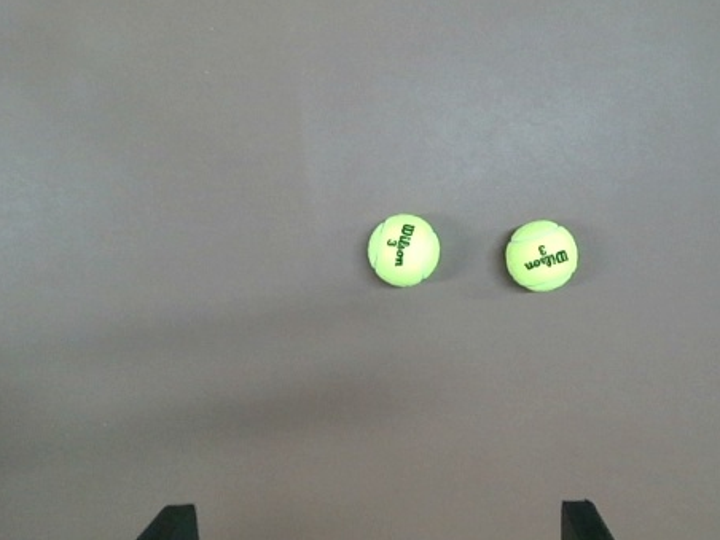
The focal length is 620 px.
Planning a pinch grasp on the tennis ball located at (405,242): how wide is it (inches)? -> About 2.6 inches.
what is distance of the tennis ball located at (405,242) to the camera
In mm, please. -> About 567 millimeters.
